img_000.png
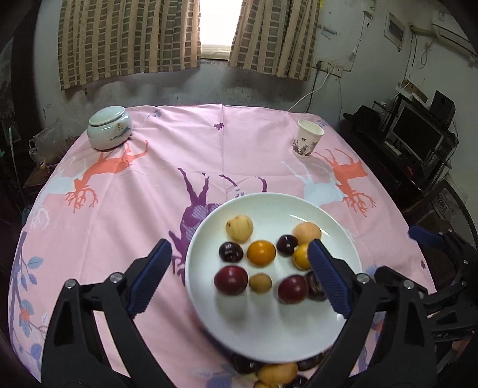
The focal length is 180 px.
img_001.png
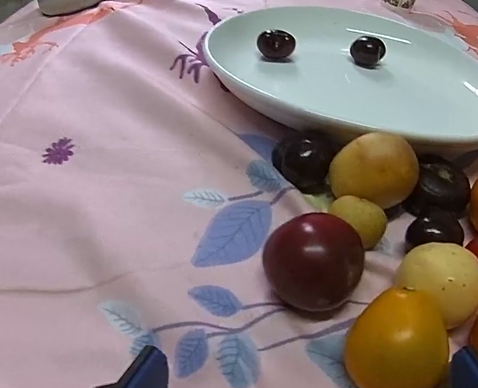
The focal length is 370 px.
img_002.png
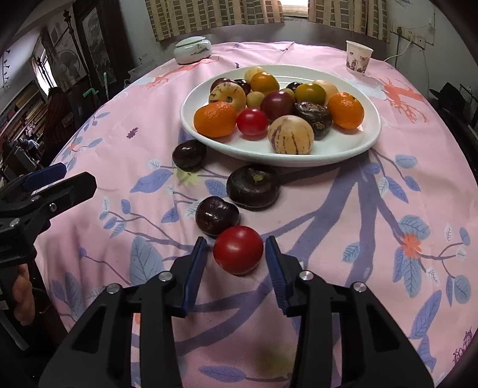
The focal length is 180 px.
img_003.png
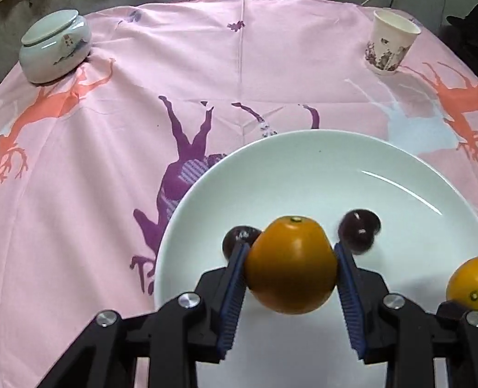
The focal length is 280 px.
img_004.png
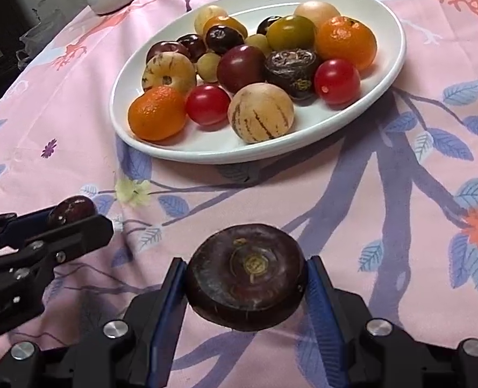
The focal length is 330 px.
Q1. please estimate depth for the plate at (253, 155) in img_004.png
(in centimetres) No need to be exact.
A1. 19 centimetres

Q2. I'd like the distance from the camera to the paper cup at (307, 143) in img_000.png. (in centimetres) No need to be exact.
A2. 42 centimetres

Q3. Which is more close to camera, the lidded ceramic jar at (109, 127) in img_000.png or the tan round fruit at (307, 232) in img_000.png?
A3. the tan round fruit

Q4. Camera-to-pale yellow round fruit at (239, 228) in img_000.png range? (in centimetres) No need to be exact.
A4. 25 centimetres

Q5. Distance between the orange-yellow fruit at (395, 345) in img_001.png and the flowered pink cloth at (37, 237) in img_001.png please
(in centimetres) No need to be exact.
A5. 18 centimetres

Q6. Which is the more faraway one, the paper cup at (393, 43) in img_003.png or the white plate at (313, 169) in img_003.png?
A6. the paper cup

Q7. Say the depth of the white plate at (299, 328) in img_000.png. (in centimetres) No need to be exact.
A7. 18 centimetres

